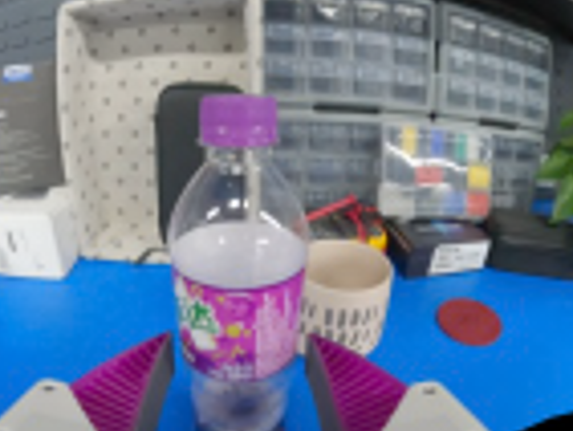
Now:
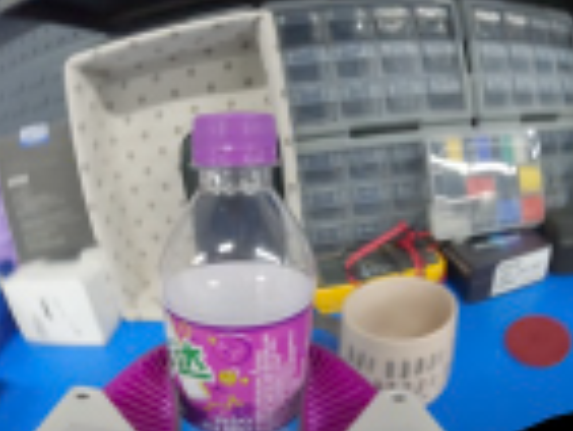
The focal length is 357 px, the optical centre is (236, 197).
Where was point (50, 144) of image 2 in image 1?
[32, 83]
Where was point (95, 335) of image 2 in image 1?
[55, 269]
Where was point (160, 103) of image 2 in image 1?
[142, 55]
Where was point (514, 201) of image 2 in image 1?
[460, 194]
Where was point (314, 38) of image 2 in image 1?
[296, 16]
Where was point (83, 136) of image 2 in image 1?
[66, 78]
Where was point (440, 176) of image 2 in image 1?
[393, 162]
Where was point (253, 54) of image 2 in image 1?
[237, 23]
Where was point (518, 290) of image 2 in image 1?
[454, 274]
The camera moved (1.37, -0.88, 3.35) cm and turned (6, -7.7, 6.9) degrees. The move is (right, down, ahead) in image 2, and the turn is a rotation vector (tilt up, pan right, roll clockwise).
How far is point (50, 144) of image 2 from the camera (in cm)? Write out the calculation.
In image 1: (32, 83)
Lens distortion: too large to triangulate
Depth ~ 44.6 cm
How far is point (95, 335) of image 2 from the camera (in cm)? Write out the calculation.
In image 1: (55, 269)
Lens distortion: too large to triangulate
Depth ~ 39.9 cm
